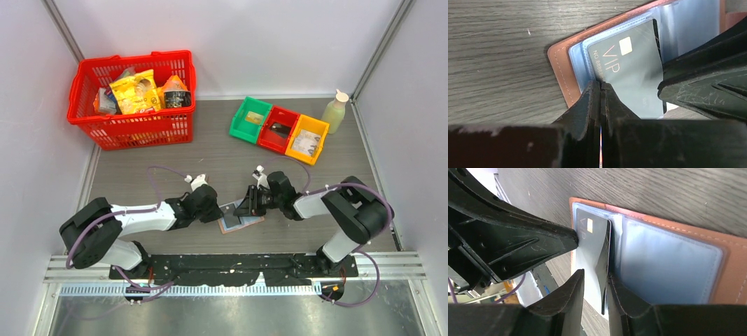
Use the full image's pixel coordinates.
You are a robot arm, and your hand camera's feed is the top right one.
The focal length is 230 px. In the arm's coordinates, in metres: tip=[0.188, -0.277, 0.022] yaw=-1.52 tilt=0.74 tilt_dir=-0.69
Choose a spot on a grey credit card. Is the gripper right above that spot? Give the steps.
Grey credit card: pixel (630, 65)
Going straight down, the gripper lands at: (592, 82)
Offset right in the image ≈ 0.027 m
Offset up in the image ≈ 0.011 m
Image right, in the arm's axes = (cos(yaw), sin(yaw)) = (cos(-1.52), sin(-1.52)) = (0.051, -0.999)
Image up, in the arm's axes = (-sin(yaw), cos(yaw)) = (0.999, 0.051)
Move = offset right * image right + offset up * image up = 0.027 * (0.051, -0.999) + 0.011 * (0.999, 0.051) = (0.012, -0.026) m
Goal = tip + move = (0.188, -0.277) + (0.012, -0.026) = (0.200, -0.303) m
Length of the move = sqrt(0.012^2 + (-0.026)^2) = 0.029 m
Lined up (within 0.02 m)? 0.029 >= 0.02, so no
